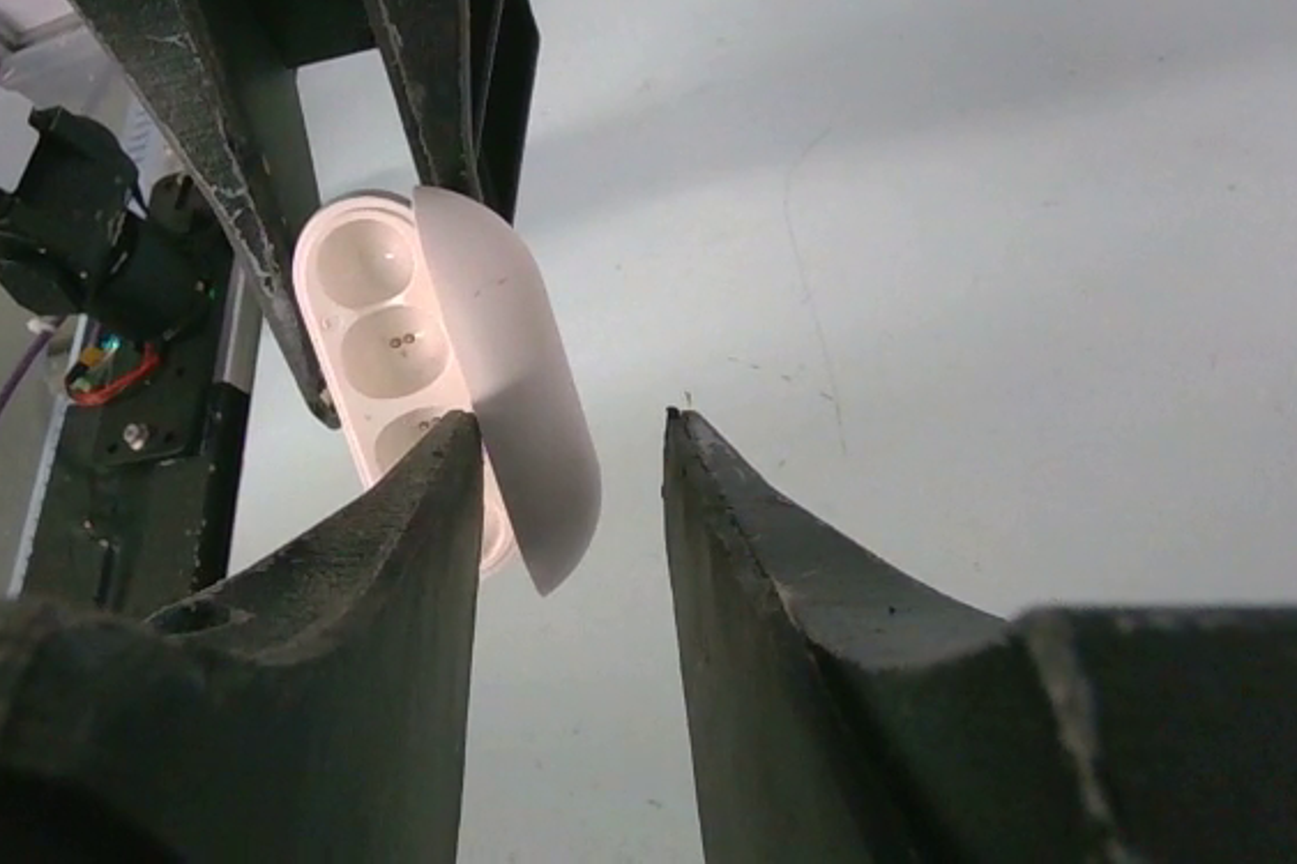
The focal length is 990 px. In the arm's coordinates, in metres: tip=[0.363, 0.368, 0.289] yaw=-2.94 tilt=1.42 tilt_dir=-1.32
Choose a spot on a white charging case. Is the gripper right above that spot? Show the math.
White charging case: pixel (422, 298)
Spot straight below the gripper: (573, 429)
Gap right in the picture ≈ -0.017 m
Gap up in the picture ≈ 0.017 m
Picture right, in the arm's axes = (cos(yaw), sin(yaw)) = (cos(-2.94), sin(-2.94)) = (-0.980, -0.200)
Picture up, in the arm's axes = (-sin(yaw), cos(yaw)) = (0.200, -0.980)
Move = gap right × picture right + gap up × picture up = -0.017 × (-0.980, -0.200) + 0.017 × (0.200, -0.980) = (0.020, -0.013) m
New position = tip + move = (0.363, 0.368) + (0.020, -0.013) = (0.383, 0.355) m
Length of the move = √(0.020² + (-0.013)²) = 0.024 m
Lined up (within 0.02 m)? 0.024 ≥ 0.02, so no
